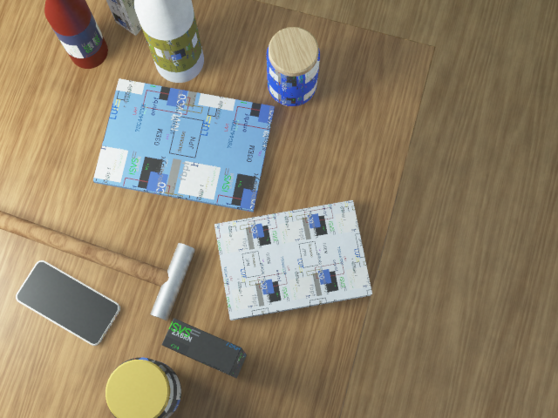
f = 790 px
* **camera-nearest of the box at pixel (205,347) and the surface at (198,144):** The box at pixel (205,347)
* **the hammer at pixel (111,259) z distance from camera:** 1143mm
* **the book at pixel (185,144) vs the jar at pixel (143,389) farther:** The book
